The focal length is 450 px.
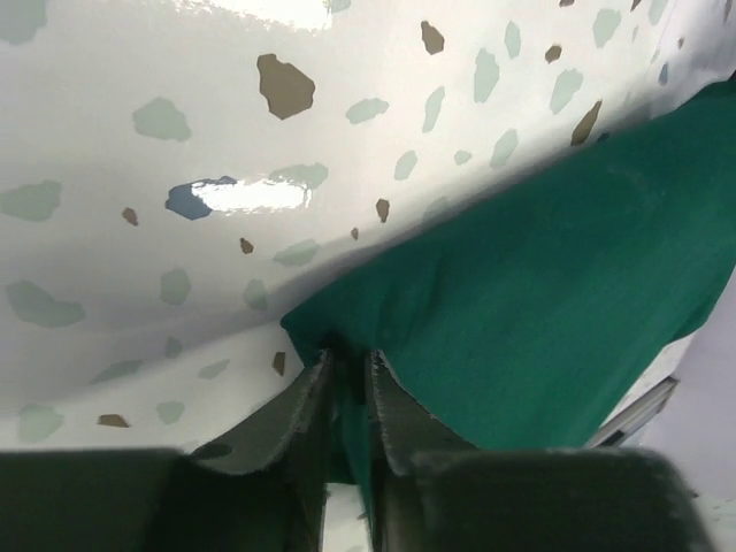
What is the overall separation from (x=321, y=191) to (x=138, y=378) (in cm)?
8.2

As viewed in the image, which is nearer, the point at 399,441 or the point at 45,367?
the point at 399,441

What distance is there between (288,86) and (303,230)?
1.78 inches

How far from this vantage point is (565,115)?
0.214 meters

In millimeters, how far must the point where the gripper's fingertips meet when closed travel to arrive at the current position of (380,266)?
35

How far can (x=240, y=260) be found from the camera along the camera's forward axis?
14.1 cm

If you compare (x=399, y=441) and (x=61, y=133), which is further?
(x=61, y=133)

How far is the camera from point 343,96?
137 millimetres

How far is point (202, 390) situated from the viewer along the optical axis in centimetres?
15.4

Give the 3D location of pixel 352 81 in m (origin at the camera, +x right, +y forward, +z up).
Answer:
(-0.007, 0.136, 0.061)

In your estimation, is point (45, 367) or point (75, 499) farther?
point (45, 367)

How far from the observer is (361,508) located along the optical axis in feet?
0.880

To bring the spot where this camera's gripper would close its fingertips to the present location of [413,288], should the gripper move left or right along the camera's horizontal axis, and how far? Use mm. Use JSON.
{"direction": "right", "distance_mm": 22}

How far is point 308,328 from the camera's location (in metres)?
0.153

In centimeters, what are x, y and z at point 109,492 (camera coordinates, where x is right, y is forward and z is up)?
(-1.9, 3.1, -1.5)

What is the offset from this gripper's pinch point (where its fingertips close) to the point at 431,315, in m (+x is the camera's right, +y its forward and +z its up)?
(0.029, 0.016, 0.011)

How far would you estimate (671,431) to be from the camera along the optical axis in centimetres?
79.7

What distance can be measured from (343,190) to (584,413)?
0.645 feet

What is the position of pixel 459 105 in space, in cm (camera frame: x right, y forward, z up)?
(3.2, 16.8, 6.6)

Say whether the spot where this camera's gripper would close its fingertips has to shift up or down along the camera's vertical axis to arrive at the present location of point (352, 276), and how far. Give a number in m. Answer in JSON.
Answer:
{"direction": "up", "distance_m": 0.026}

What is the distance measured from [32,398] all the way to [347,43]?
0.132 metres

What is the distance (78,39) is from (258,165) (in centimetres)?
5.0

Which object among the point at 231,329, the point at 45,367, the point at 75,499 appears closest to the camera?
the point at 75,499

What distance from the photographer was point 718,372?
2.369 feet

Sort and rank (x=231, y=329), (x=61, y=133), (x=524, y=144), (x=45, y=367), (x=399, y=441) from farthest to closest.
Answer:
1. (x=524, y=144)
2. (x=231, y=329)
3. (x=45, y=367)
4. (x=61, y=133)
5. (x=399, y=441)

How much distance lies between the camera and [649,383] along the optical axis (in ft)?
2.127

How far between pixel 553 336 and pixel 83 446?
18.5 cm
